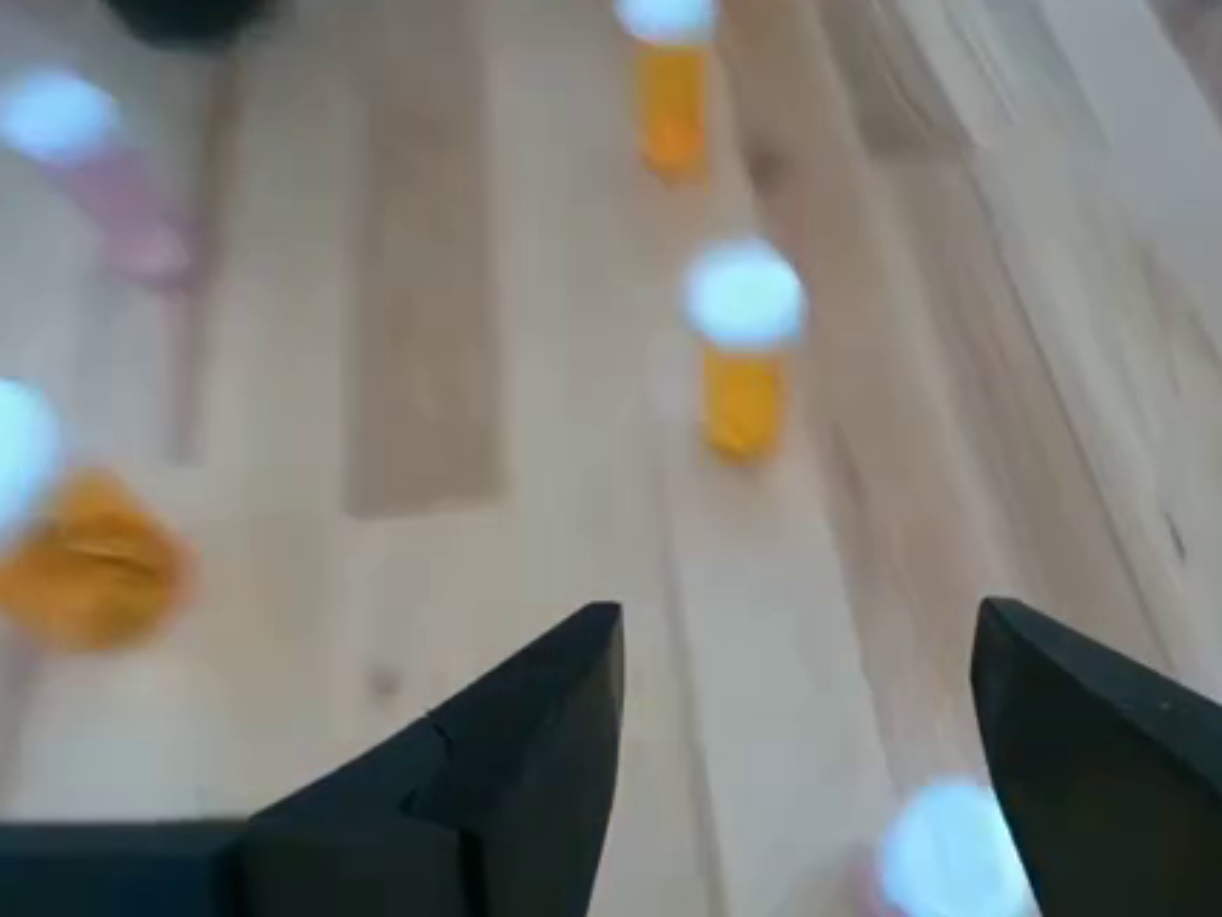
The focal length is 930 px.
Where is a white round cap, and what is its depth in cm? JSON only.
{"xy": [744, 291], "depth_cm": 21.7}
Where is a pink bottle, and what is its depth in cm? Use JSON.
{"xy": [55, 118], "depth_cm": 24.7}
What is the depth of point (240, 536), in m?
0.26
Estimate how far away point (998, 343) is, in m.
0.29
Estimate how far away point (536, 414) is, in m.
0.27
